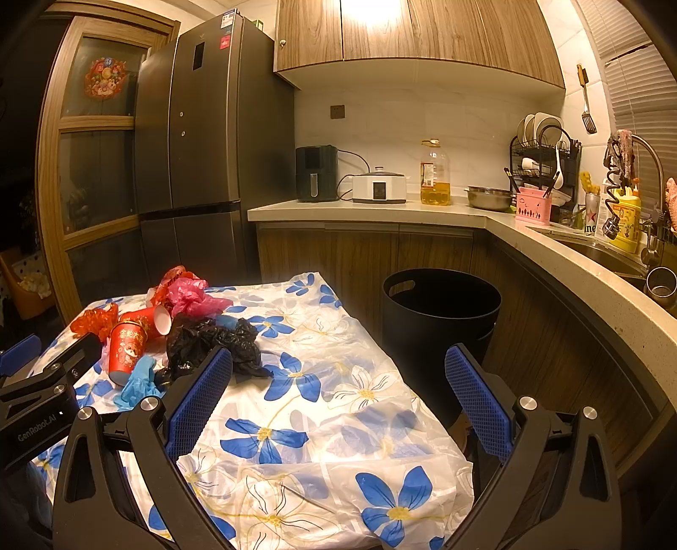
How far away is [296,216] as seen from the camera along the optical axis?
1.047m

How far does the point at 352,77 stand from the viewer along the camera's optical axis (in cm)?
115.1

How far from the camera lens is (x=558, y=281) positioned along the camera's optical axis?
39.0 cm

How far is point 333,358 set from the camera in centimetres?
38.2

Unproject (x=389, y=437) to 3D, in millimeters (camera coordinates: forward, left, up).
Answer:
(251, -59, -181)

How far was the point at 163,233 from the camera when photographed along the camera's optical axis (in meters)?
1.109

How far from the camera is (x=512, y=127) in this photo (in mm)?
1112

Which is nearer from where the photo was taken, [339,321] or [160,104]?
[339,321]

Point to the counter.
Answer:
[592,270]

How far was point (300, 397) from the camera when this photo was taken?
0.316 metres

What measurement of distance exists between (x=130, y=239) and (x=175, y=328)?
1.349 metres

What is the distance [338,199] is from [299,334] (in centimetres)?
106.9

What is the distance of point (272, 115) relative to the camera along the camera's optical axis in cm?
116.1

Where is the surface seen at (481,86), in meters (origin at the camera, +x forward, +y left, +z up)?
(1.027, -0.833, 1.091)

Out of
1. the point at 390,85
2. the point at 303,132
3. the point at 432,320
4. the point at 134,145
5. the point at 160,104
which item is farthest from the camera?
the point at 303,132

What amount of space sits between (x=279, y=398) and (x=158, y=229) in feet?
4.037

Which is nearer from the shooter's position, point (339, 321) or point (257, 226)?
point (339, 321)

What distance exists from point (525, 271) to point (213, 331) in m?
0.715

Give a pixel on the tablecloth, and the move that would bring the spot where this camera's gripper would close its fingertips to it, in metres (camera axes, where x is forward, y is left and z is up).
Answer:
(339,423), offset (0.144, -0.002, -0.135)
